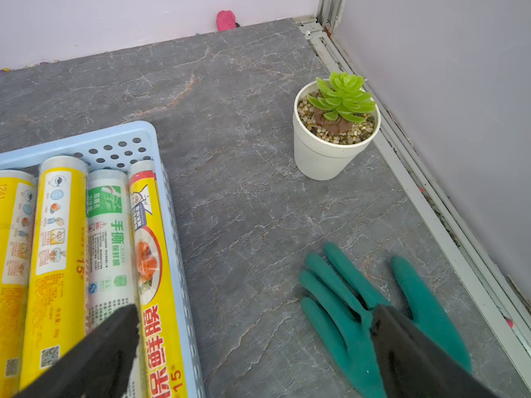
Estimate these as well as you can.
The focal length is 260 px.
The side offset from the fingertips to the small succulent pot near x=335, y=127 works out to 3 in to the right.
Right now, the green glove near x=351, y=313 is 8 in from the gripper tips.
To line up on the small succulent pot near x=335, y=127, the camera view shows the gripper should go up.
